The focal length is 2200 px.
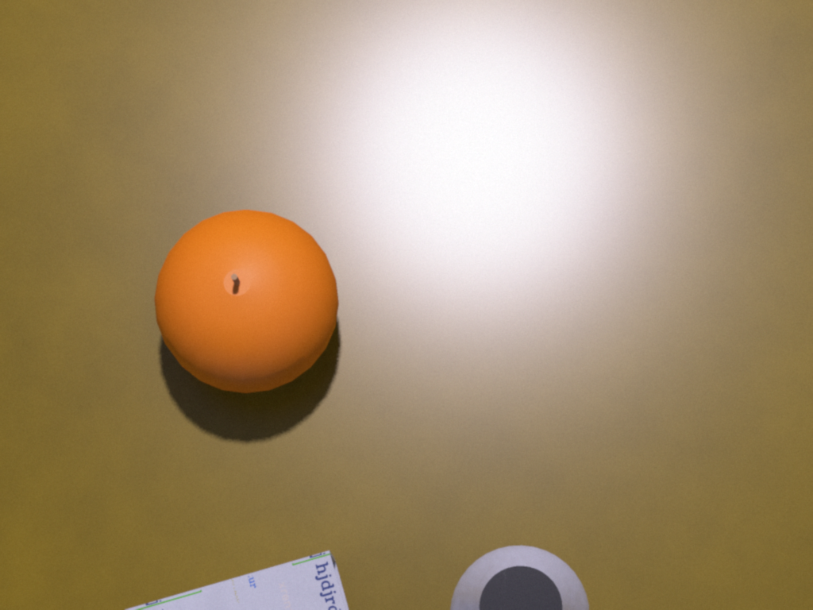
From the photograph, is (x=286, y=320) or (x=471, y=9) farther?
(x=471, y=9)

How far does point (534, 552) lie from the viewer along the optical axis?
0.83m

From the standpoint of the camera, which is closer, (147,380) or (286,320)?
(286,320)

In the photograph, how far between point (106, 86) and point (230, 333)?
0.15 meters

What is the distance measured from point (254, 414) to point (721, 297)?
205mm

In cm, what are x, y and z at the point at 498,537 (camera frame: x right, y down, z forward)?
(3.8, 9.7, 92.1)

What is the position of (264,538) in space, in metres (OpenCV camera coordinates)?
(-0.060, 0.098, 0.925)

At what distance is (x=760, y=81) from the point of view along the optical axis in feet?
3.14

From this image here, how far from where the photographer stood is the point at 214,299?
0.88m

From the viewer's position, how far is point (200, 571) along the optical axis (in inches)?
36.34

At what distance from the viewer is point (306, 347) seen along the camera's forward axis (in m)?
0.89

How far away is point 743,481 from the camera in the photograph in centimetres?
92.2

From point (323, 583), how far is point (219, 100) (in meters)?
0.22

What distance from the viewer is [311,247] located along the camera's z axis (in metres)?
0.90

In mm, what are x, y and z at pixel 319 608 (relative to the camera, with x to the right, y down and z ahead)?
(-35, 123, 888)

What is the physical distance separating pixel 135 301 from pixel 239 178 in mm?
70

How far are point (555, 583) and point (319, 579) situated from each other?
0.391ft

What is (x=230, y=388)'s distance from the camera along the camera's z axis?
35.43 inches

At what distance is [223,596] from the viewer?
0.89 metres

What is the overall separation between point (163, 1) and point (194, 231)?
0.13 metres
